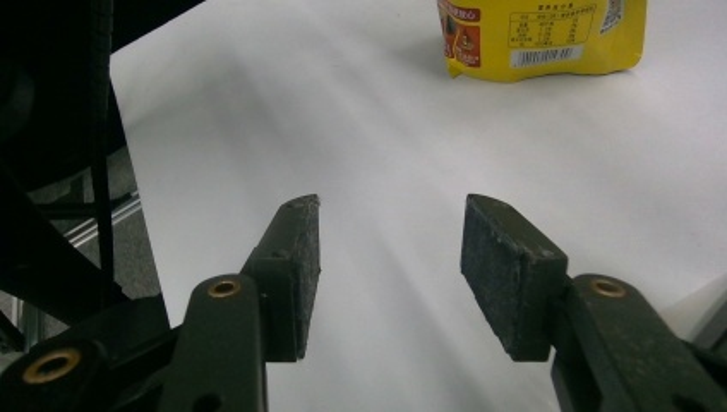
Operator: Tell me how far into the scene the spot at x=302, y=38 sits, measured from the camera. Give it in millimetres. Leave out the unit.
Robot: 290
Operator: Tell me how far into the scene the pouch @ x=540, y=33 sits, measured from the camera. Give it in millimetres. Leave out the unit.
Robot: 181
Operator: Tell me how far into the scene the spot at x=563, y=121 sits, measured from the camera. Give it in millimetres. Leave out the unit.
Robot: 195
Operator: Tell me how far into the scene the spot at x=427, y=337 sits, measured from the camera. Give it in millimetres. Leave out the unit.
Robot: 158
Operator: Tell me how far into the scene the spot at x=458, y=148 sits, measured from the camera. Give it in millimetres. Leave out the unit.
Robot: 203
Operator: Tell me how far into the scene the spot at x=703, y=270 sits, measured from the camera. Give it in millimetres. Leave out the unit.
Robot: 144
